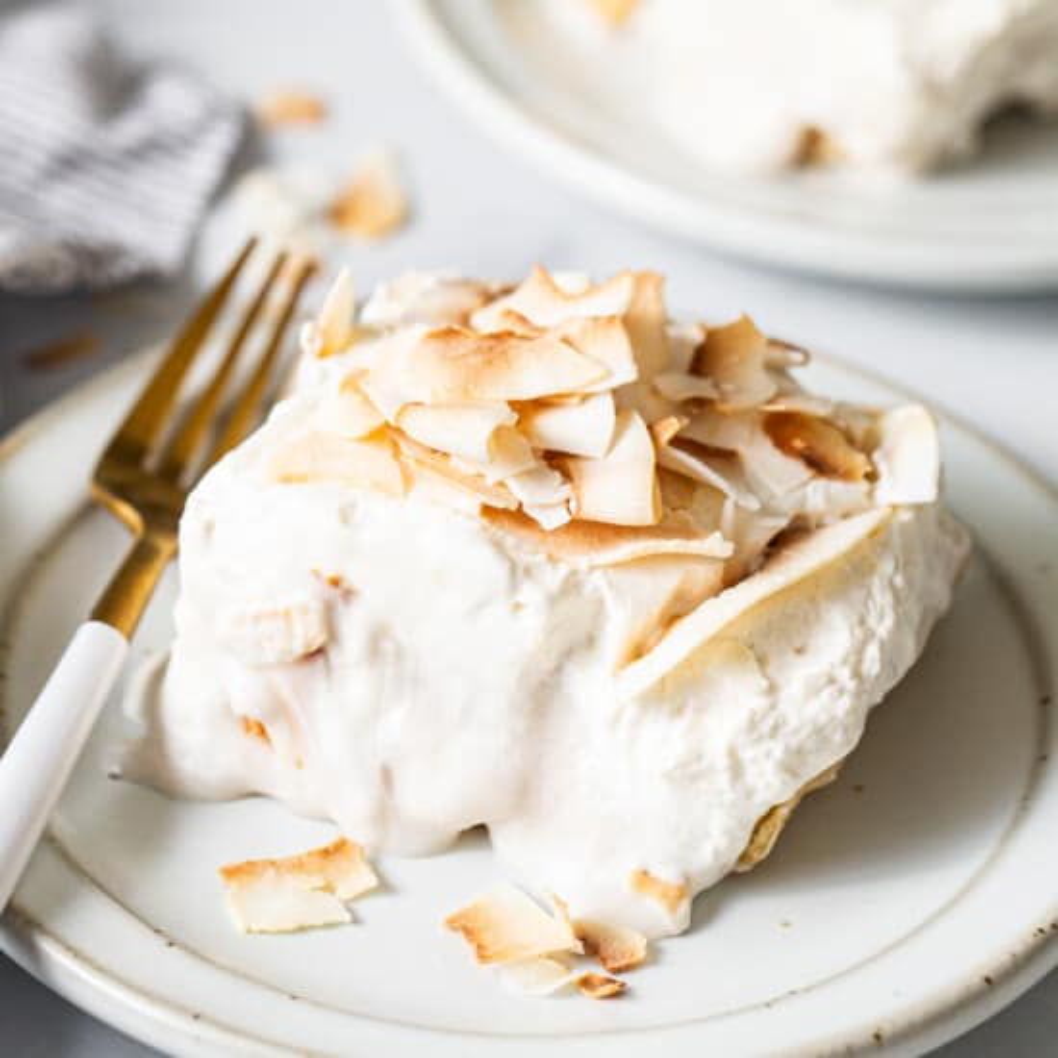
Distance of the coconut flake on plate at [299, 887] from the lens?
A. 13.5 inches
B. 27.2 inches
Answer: A. 13.5 inches
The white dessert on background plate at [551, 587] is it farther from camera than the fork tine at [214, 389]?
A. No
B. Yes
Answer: A. No
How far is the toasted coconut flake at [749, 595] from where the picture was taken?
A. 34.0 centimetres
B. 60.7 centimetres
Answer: A. 34.0 centimetres
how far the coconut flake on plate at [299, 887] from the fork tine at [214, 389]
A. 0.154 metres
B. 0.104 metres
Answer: B. 0.104 metres
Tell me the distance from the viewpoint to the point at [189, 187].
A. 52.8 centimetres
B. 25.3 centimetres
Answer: A. 52.8 centimetres
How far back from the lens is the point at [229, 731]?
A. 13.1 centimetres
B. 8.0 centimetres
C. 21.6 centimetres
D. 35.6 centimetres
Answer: D. 35.6 centimetres
